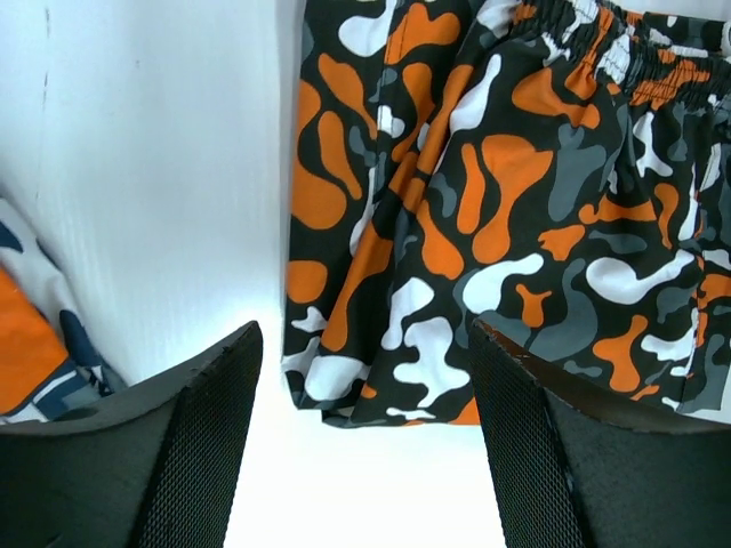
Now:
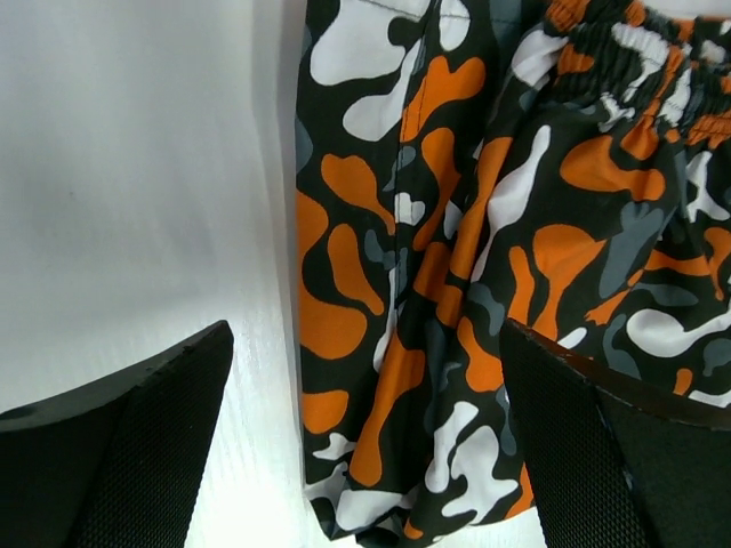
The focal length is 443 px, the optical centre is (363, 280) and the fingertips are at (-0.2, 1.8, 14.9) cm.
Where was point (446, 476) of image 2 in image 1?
[398, 336]
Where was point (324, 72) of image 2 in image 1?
out of view
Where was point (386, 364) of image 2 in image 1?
[360, 247]
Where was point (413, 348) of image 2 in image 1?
[384, 237]
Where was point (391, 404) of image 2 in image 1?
[360, 279]
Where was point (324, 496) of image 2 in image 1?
[298, 370]
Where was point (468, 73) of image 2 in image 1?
[445, 25]
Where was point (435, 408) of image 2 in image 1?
[395, 280]
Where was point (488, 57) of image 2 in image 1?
[462, 14]
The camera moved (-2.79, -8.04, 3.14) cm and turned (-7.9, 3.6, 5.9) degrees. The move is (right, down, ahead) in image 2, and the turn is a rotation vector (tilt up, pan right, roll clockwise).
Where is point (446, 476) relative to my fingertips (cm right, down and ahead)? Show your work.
Same point in image 1: (398, 336)
Lens distortion: small
Corrected for the turn = (398, 336) rotated by (7.9, -3.6, -5.9) degrees = (372, 272)
Parallax in y = 272 - 476 = -204 px
Pixels from centre = 272 - 280 = -8 px
Depth = (focal length · move down - pixels from centre · move ahead) / parallax = (443 · (-8.04) - (-8) · 3.14) / (-204) = (-3561.72 - (-25.12)) / (-204) = -3536.6 / (-204) = 17.3 cm
Right of the camera = (x - centre x) · depth / focal length = (446 - 363) · 17.3 / 443 = 3.2 cm
Down from the camera = (y - centre y) · depth / focal length = (476 - 280) · 17.3 / 443 = 7.7 cm
From the fingertips = (right, down, depth) - fingertips = (3.2, 7.7, 17.3) - (-0.2, 1.8, 14.9) = (3.4, 5.9, 2.4) cm
Between the fingers? no
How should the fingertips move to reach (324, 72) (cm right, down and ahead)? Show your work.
Same point in image 1: out of view, so can't triangulate
Estimated depth ≈ 13.2 cm
Right of the camera = (x - centre x) · depth / focal length = (324 - 363) · 13.2 / 443 = -1.2 cm
Down from the camera = (y - centre y) · depth / focal length = (72 - 280) · 13.2 / 443 = -6.2 cm
From the fingertips = (right, down, depth) - fingertips = (-1.2, -6.2, 13.2) - (-0.2, 1.8, 14.9) = (-1.0, -8.0, -1.7) cm
Between the fingers? no
